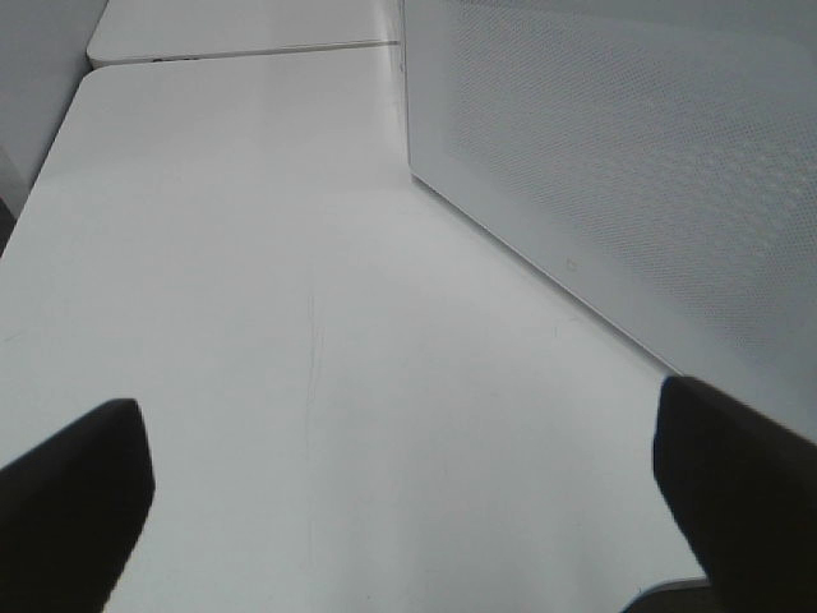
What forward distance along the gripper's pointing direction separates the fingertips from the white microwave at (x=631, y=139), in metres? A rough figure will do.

0.24 metres.

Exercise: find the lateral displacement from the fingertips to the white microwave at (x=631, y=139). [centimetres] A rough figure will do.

Right by 12 centimetres.

